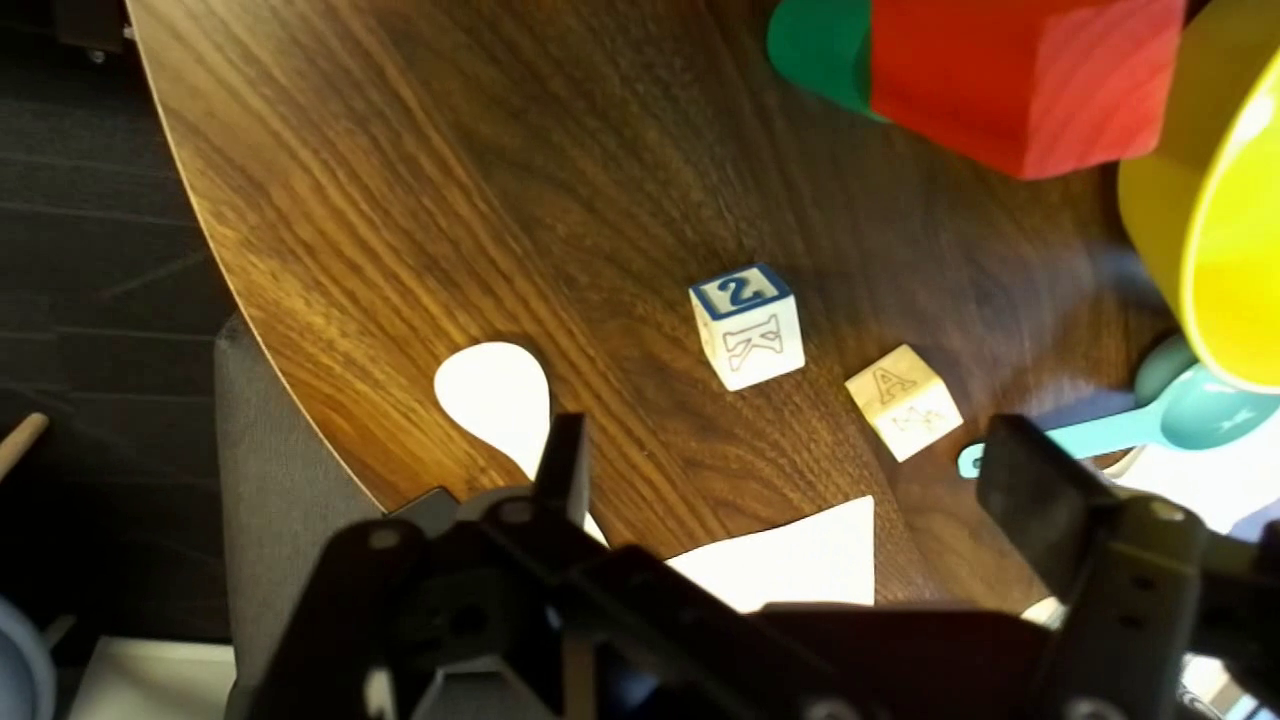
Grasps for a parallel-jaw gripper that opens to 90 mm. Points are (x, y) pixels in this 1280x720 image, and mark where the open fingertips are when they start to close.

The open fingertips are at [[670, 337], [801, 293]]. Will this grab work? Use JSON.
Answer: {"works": true}

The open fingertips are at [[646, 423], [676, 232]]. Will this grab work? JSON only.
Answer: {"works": false, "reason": "slips"}

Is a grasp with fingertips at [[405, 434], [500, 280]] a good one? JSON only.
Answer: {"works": false, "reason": "slips"}

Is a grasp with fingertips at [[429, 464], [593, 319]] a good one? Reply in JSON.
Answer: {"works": true}

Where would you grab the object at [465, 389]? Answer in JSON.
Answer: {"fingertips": [[447, 440], [557, 332]]}

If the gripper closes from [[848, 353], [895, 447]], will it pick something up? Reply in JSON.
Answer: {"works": true}

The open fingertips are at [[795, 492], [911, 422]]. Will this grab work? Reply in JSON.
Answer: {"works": false, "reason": "finger_hits_object"}

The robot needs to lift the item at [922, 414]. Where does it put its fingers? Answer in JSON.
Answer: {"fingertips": [[838, 428], [943, 353]]}

